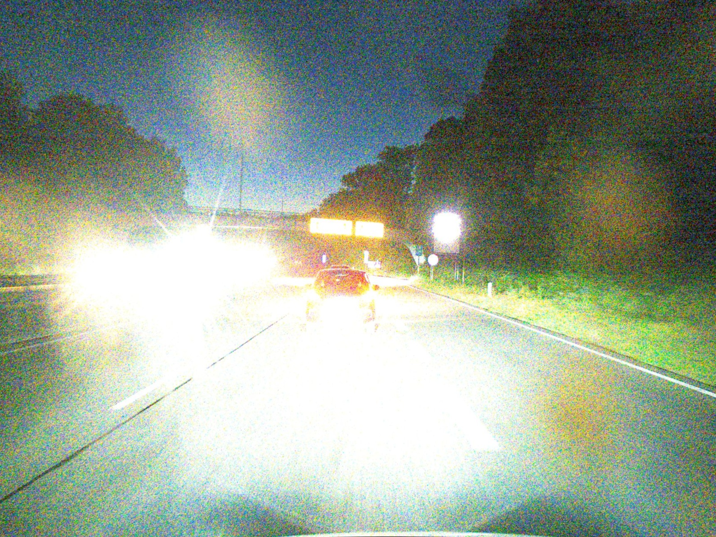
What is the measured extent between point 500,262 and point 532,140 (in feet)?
29.0

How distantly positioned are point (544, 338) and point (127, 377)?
9718 mm

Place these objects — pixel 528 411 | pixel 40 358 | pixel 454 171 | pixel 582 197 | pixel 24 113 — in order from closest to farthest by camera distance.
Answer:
1. pixel 528 411
2. pixel 40 358
3. pixel 582 197
4. pixel 454 171
5. pixel 24 113

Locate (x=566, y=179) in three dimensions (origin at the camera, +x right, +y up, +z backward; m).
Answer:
(8.01, 3.25, -27.42)

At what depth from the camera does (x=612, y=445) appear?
6.49 m

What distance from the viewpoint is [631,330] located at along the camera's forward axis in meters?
15.6

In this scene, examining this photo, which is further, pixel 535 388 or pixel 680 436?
pixel 535 388

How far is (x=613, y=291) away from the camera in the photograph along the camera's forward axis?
22.5 metres

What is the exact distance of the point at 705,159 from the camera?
14.6 meters

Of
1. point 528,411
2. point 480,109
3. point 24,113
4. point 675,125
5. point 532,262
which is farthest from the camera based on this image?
point 24,113

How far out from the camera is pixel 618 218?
22.8 meters

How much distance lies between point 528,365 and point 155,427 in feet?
22.4

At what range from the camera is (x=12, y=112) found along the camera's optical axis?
78.8 m

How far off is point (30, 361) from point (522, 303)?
53.5ft

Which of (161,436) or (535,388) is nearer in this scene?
(161,436)

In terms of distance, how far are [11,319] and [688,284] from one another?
1657cm

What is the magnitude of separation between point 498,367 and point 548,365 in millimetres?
956

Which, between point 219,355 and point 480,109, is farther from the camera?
point 480,109

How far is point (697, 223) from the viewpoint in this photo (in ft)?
59.1

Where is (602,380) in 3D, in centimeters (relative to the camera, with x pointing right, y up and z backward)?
(350, -153, -1023)

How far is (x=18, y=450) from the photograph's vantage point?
20.5ft

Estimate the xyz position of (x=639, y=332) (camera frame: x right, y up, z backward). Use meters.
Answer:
(5.71, -1.23, -14.45)

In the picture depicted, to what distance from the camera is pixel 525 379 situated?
10386 millimetres
